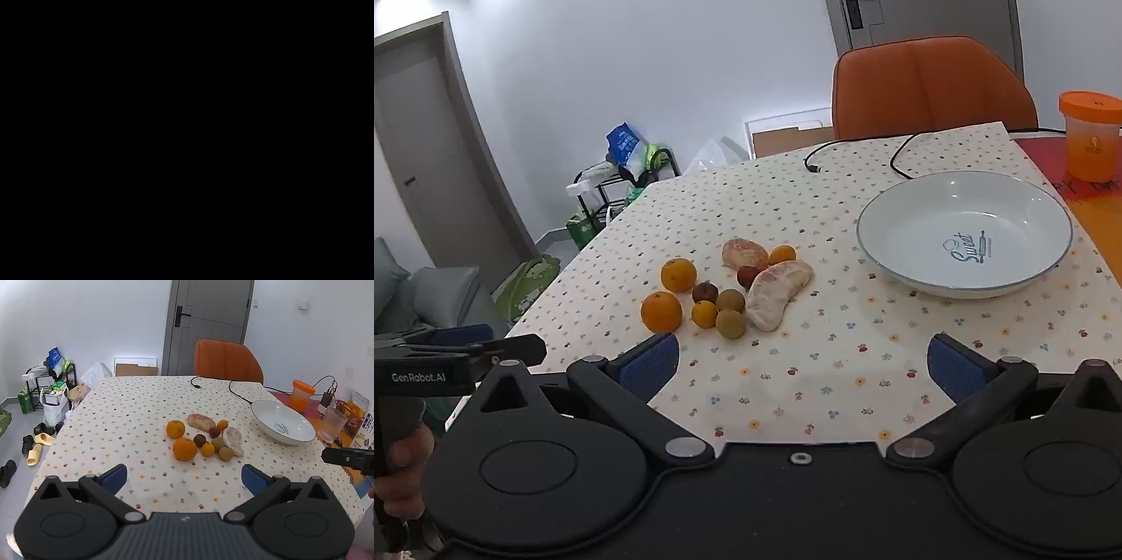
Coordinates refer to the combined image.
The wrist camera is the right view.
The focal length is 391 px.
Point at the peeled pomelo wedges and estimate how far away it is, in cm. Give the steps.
Position in the image: (777, 292)
Edge pixels: (755, 278), (789, 301)
Apparent size = √((789 − 755)² + (301 − 278)²) = 41 px
True size ≈ 3.9 cm
Depth = focal length × true size ÷ apparent size = 391 × 3.9 ÷ 41 = 37.2 cm
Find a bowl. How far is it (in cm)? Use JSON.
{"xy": [1046, 205], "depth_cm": 33.5}
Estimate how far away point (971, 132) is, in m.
0.61
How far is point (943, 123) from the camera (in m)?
0.80
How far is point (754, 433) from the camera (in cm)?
24.4
